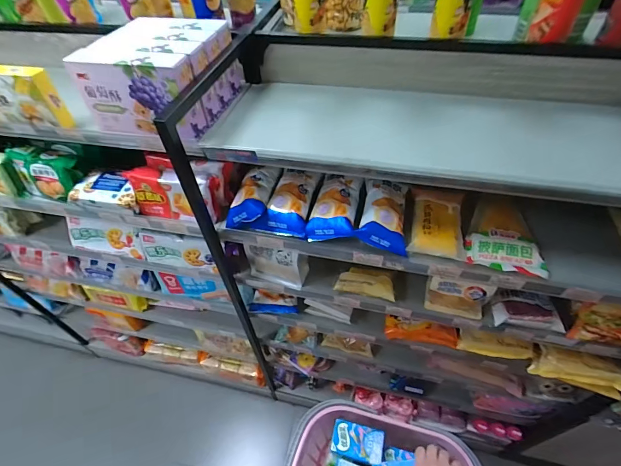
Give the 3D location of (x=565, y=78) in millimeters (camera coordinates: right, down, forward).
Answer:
(470, -284, 643)

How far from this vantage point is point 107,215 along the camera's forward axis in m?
0.774

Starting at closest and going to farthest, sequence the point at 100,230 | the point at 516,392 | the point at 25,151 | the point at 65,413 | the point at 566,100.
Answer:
the point at 566,100 → the point at 25,151 → the point at 100,230 → the point at 516,392 → the point at 65,413

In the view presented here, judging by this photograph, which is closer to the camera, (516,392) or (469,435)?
(516,392)

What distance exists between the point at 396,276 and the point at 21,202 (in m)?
0.908

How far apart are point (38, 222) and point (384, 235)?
3.324 ft

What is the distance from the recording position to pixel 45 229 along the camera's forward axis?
3.422 ft

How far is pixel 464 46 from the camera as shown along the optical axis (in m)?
0.795

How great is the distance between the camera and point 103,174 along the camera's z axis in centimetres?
78.0

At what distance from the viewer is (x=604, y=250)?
28.52 inches

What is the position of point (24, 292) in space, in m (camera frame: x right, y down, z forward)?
(-1.121, 0.234, 1.367)

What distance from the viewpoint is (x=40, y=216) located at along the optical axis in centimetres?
102.1

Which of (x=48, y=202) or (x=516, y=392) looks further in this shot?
(x=516, y=392)

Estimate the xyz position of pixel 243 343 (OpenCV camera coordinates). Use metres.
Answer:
(-0.242, 0.399, 1.263)

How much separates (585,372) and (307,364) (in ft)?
2.652

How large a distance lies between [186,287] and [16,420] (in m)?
1.207

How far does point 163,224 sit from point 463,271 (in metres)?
0.603

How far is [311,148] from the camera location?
2.334ft

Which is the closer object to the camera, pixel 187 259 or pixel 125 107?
pixel 125 107

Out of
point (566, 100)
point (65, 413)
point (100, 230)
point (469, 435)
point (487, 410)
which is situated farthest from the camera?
point (65, 413)

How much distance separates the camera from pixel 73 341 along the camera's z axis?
1700 millimetres

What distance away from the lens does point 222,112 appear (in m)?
0.695

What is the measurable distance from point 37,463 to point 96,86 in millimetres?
1735
